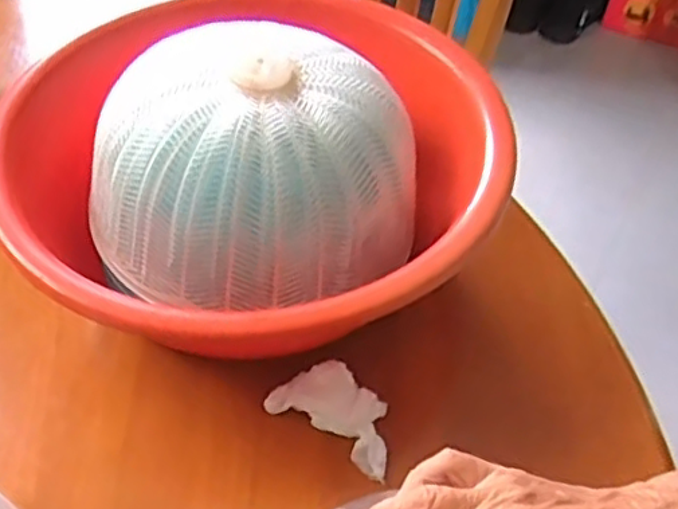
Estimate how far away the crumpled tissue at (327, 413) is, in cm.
52.3
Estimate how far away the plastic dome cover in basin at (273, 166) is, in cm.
54.1
